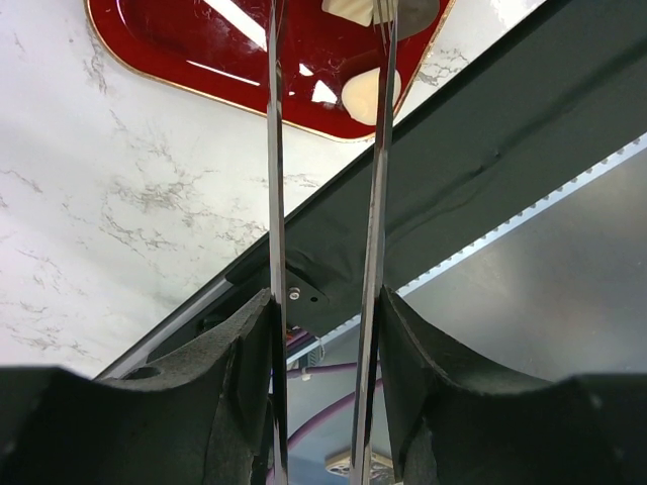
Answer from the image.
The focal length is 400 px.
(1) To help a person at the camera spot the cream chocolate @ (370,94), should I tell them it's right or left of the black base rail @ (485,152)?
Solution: left
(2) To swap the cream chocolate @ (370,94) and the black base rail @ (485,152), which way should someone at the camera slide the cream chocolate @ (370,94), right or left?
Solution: right
